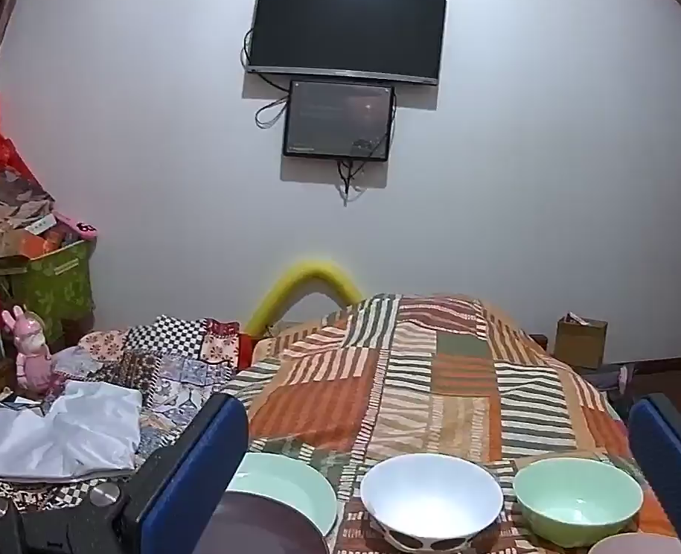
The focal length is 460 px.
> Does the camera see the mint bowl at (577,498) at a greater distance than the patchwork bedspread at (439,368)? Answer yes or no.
No.
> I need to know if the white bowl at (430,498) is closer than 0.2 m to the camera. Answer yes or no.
No.
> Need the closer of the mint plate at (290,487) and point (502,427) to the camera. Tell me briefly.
Pretty sure it's the mint plate at (290,487).
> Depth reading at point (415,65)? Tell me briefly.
1.579 m.
